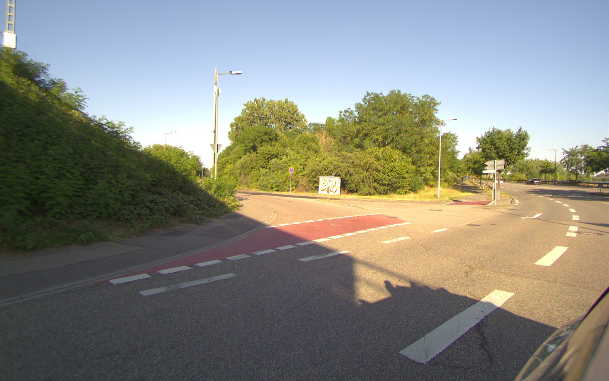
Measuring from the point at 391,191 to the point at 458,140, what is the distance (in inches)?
753

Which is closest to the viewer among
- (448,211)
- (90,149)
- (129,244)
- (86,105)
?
(129,244)

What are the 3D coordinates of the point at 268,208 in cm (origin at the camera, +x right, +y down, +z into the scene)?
(-165, 106, 1614)

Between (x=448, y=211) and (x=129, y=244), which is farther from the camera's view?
(x=448, y=211)

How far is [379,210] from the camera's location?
17728 millimetres

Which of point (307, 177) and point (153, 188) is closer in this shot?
point (153, 188)

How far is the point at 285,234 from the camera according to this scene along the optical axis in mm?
9254

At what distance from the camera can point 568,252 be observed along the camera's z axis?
23.9 feet

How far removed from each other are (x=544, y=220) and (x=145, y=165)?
17.2 meters

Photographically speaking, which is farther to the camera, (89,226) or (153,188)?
(153,188)

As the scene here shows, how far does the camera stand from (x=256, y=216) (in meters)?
13.2

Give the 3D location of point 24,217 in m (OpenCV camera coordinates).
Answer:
(-5.98, 0.64, 6.83)

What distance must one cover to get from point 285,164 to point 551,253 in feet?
124

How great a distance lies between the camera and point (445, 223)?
1255 cm

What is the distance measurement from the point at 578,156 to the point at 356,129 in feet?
186

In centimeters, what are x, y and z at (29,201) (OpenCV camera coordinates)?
(-616, 33, 717)

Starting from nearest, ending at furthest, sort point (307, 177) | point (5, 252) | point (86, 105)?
point (5, 252) → point (86, 105) → point (307, 177)

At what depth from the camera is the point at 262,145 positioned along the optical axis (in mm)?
48845

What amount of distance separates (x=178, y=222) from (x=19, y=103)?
5.56 m

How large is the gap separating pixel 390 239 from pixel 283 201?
546 inches

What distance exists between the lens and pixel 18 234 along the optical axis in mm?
6254

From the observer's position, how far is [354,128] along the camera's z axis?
49392 millimetres

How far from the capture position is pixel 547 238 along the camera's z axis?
943cm
